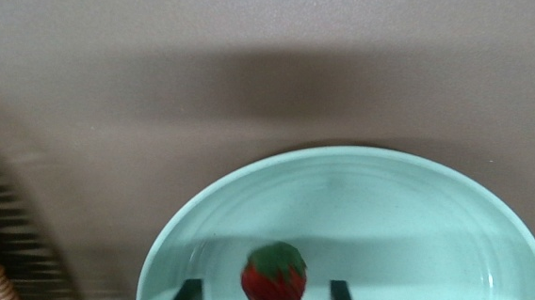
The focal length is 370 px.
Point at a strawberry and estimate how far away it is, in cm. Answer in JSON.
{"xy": [273, 274], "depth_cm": 17.7}
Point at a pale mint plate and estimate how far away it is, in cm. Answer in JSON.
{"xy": [434, 259], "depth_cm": 18.1}
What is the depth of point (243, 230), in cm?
18.1
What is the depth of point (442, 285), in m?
0.19
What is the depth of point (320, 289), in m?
0.19
